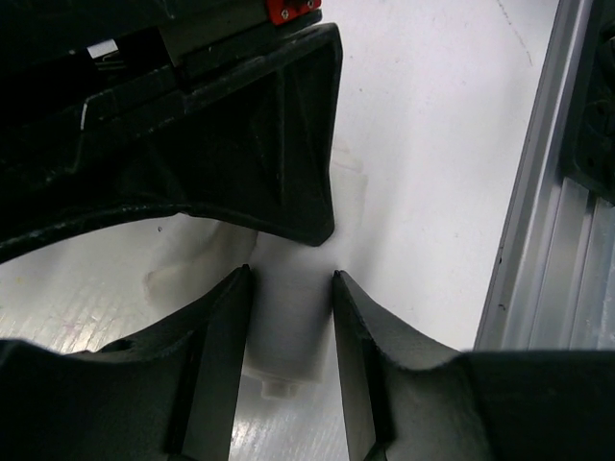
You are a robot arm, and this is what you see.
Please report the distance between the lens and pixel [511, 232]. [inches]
8.7 inches
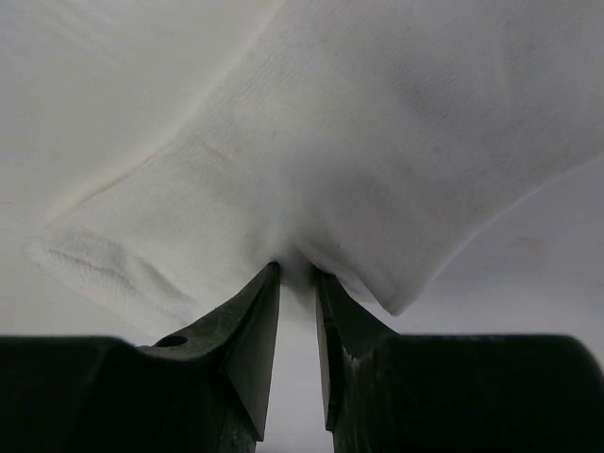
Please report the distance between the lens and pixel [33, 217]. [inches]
5.4 inches
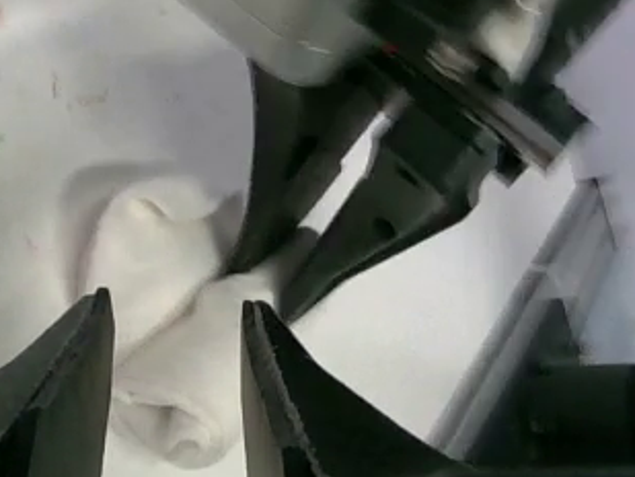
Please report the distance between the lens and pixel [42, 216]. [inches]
9.1 inches
